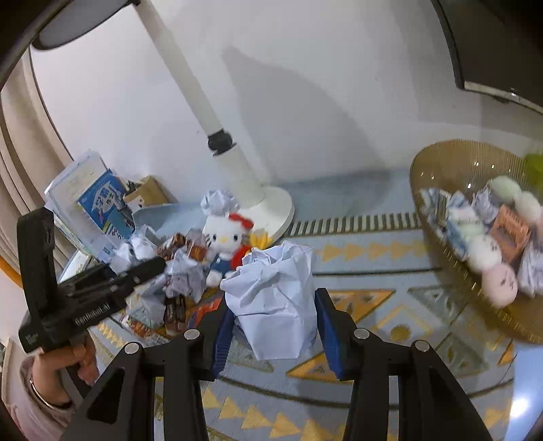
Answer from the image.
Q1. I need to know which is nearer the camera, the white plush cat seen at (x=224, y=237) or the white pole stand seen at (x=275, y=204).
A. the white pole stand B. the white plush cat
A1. B

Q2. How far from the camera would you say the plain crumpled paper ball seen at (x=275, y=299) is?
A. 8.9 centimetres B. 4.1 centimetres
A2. A

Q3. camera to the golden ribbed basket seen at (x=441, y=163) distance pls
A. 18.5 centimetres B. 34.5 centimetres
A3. A

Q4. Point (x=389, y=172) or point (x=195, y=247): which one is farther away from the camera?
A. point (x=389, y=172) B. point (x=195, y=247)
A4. A

